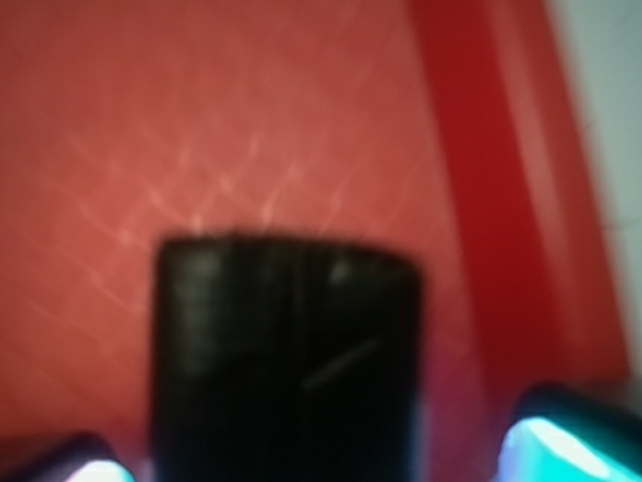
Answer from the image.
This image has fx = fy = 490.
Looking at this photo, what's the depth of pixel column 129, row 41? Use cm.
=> Estimated at 9.7 cm.
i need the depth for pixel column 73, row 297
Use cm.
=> Approximately 8.9 cm.
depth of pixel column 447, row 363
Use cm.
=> The camera is 9.1 cm from pixel column 447, row 363.
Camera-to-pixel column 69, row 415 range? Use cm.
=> 8.6 cm.
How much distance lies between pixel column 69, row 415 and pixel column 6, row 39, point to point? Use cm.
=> The distance is about 7.3 cm.
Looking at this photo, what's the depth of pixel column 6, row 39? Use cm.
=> It's roughly 9.4 cm from the lens.
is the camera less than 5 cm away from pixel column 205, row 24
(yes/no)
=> no
